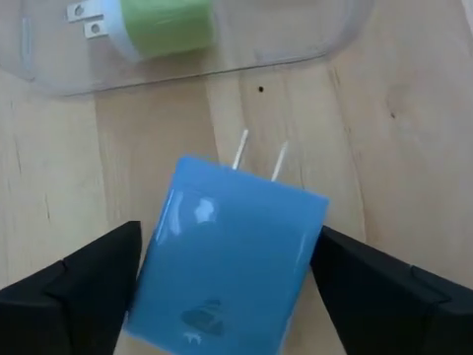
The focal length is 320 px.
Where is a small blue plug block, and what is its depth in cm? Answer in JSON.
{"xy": [220, 257], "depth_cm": 8.5}
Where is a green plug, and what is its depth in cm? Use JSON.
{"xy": [162, 23], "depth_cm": 10.3}
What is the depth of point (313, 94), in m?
0.116
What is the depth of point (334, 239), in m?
0.090
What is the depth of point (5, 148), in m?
0.137
